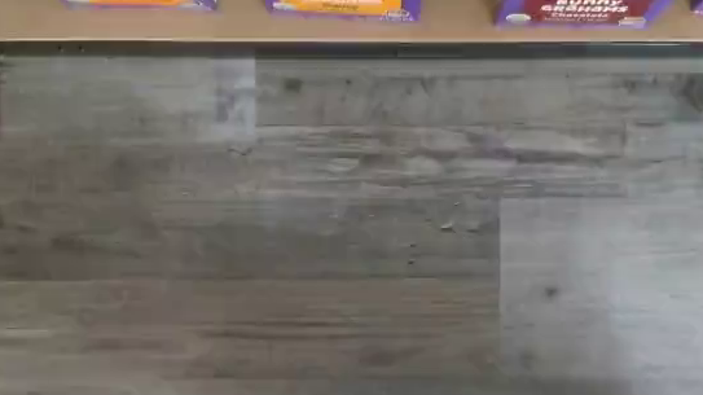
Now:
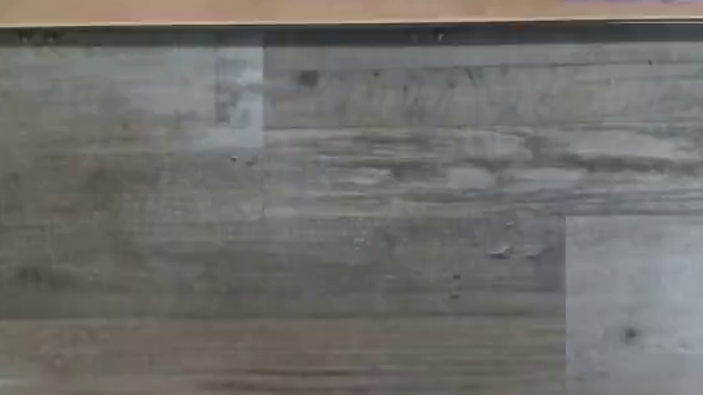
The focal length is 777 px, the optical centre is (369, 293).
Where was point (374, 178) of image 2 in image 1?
[346, 166]
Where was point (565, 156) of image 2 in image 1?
[499, 149]
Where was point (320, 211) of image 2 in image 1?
[302, 192]
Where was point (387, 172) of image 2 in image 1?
[357, 162]
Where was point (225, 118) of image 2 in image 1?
[225, 116]
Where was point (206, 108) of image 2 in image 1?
[209, 108]
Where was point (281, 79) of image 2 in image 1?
[270, 85]
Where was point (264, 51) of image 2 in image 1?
[256, 62]
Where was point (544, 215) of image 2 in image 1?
[483, 197]
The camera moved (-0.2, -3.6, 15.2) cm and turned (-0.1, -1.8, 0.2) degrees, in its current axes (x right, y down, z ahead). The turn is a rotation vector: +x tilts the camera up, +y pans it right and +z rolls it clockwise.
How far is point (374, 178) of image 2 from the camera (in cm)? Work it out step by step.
Match in image 1: (346, 166)
Lens distortion: small
Without the rotation = (346, 166) rotated by (0.1, 1.8, -0.2) degrees = (370, 165)
Shift in y = 165 - 178 = -13 px
Pixels from centre = 165 - 293 = -128 px
Depth = (focal length · move down - pixels from centre · move ahead) / shift = (777 · (-3.6) - (-128) · 15.2) / (-13) = (-2797.2 - (-1945.6)) / (-13) = -851.6 / (-13) = 65.5 cm
